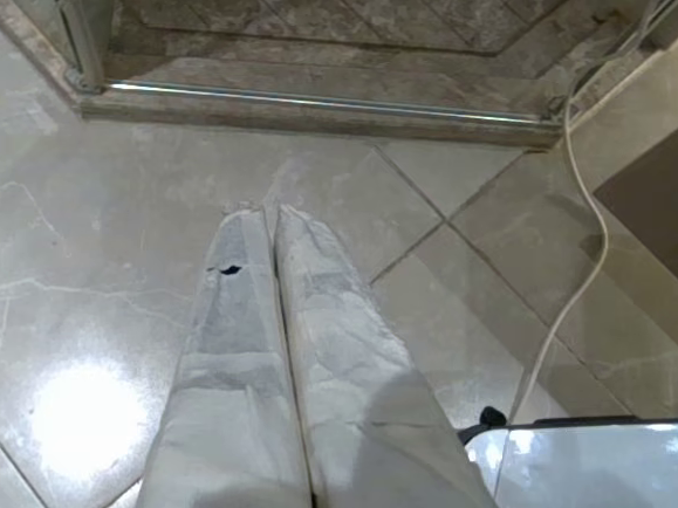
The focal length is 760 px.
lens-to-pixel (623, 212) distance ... 0.785 m.
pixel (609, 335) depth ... 0.975 m.
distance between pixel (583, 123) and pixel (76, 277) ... 0.676 m.
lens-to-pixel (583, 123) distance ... 1.052 m.
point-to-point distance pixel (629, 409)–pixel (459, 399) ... 0.196 m.
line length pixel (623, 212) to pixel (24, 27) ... 0.738 m.
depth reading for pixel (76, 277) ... 0.893 m.
